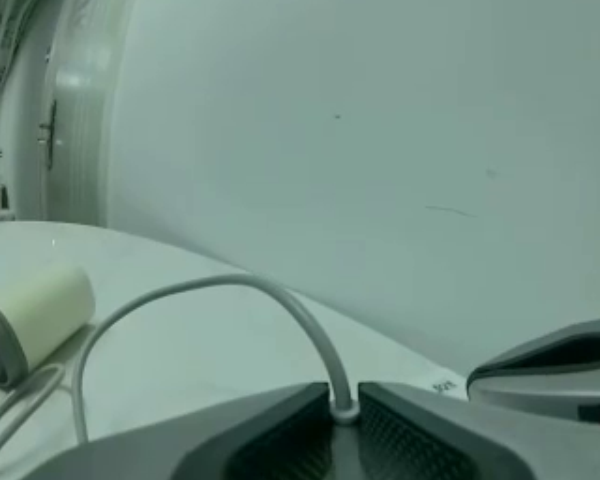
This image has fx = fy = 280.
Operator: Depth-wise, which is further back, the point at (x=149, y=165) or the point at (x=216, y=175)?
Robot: The point at (x=149, y=165)
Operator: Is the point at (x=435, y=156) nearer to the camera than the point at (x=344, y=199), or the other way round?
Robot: The point at (x=435, y=156)
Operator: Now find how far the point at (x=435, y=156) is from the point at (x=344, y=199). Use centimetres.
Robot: About 12.4 cm
